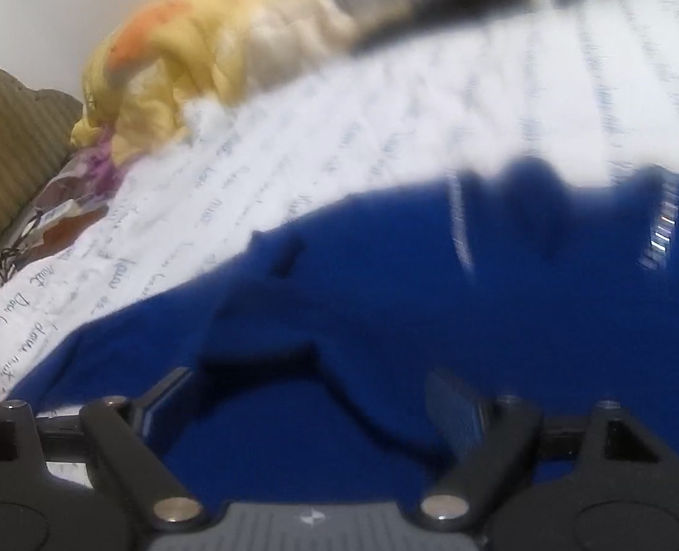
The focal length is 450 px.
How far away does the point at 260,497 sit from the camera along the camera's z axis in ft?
0.659

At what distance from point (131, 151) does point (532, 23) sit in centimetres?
74.8

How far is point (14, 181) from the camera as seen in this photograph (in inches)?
48.34

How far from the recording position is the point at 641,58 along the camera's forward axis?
326 mm

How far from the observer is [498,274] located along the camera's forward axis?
0.233m

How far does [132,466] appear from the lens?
0.215 ft

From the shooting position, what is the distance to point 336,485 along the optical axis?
19.0 centimetres

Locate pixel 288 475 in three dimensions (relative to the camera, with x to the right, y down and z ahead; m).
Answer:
(-0.024, 0.097, 0.205)

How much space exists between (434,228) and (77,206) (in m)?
0.836

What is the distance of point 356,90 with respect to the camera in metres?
0.545

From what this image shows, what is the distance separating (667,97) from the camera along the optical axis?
0.273 meters

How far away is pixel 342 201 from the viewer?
358 millimetres

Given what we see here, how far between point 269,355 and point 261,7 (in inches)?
28.02

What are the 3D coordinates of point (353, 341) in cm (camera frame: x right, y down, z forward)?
(0.8, 3.5, 23.6)

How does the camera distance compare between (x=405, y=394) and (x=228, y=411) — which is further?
(x=228, y=411)

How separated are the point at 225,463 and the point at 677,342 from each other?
0.756 feet

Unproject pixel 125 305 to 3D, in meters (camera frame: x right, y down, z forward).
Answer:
(-0.200, 0.029, 0.396)

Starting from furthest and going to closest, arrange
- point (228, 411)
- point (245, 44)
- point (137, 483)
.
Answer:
point (245, 44)
point (228, 411)
point (137, 483)

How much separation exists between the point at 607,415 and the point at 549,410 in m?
0.097

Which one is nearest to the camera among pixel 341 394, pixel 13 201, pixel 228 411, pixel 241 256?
pixel 341 394

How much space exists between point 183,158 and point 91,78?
443 millimetres

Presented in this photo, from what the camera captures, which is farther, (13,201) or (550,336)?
(13,201)
